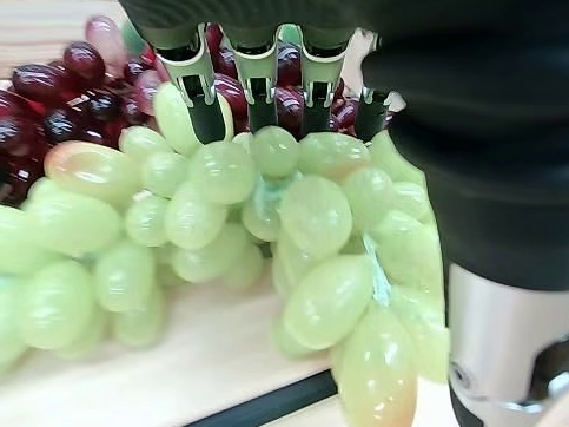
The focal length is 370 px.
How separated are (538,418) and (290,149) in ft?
0.37

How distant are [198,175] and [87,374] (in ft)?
0.29

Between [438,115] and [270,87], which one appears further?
[270,87]

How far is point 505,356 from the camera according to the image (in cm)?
6.4

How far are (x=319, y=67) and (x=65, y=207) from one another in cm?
10.6

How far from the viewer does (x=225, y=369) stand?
0.486ft

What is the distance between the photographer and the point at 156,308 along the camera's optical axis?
156 mm

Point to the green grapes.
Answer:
(216, 231)

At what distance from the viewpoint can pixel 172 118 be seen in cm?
16.4

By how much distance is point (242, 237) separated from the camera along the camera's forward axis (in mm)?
155

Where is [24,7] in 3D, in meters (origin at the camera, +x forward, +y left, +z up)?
(0.276, 0.178, 0.141)

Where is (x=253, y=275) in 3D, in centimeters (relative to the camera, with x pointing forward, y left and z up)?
(17.4, 1.4, -3.0)

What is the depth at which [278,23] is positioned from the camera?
0.09 metres

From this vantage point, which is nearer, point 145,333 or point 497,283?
point 497,283

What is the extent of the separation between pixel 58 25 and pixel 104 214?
0.722 ft

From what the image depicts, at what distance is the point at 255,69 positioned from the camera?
14.6cm

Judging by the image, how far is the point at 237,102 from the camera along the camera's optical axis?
8.30 inches

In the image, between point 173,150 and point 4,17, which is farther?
point 4,17
